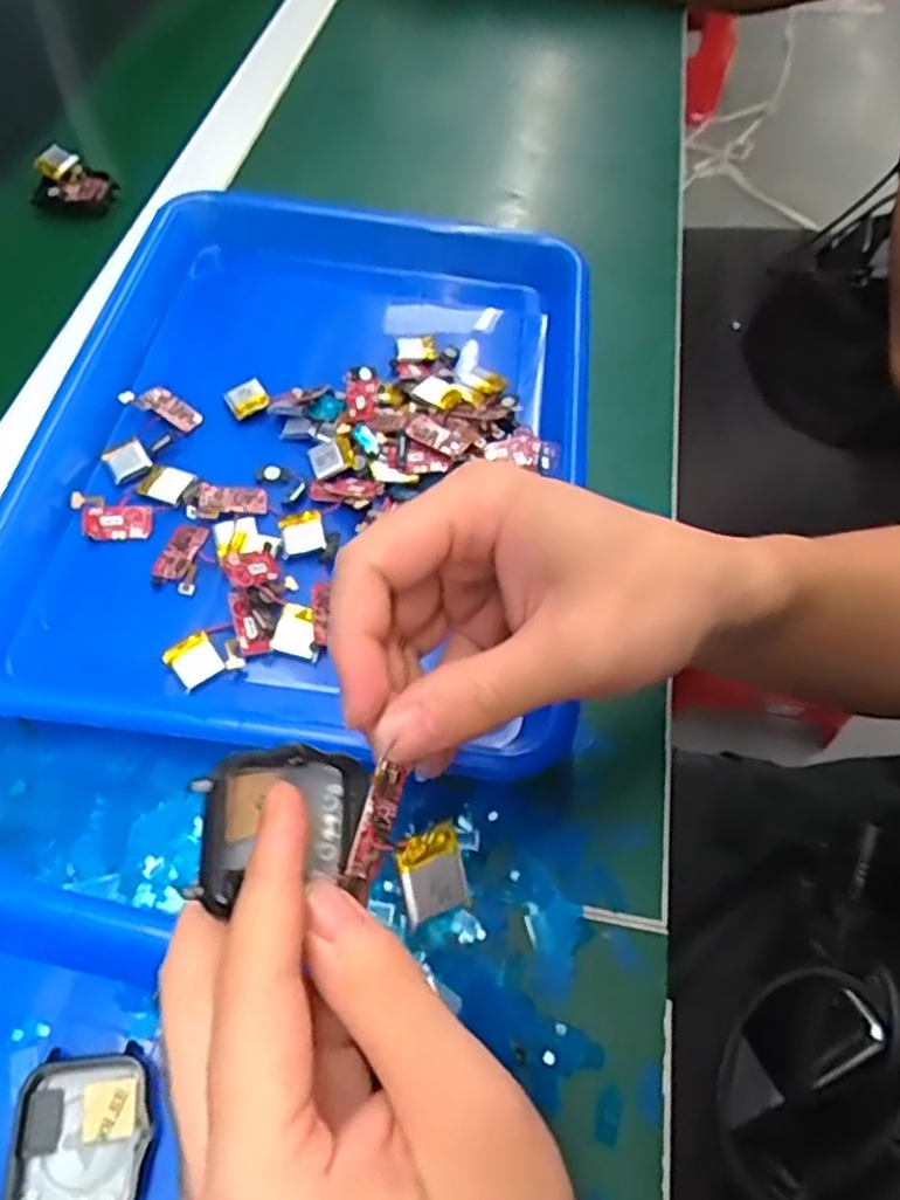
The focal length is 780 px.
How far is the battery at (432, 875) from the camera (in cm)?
20.6
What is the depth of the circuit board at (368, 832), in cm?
19.8
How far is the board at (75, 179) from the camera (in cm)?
49.7
